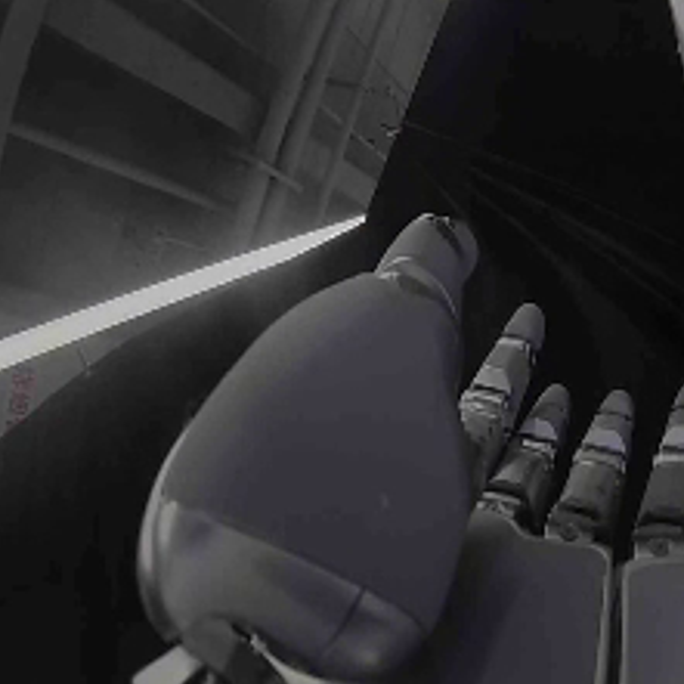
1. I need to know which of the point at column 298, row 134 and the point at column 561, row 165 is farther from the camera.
The point at column 298, row 134.
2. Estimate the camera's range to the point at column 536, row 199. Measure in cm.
Around 109 cm.
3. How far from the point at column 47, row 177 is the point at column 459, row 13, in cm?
Around 223 cm.
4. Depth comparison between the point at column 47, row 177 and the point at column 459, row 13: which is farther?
The point at column 47, row 177.
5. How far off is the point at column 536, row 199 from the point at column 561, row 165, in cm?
Around 11 cm.
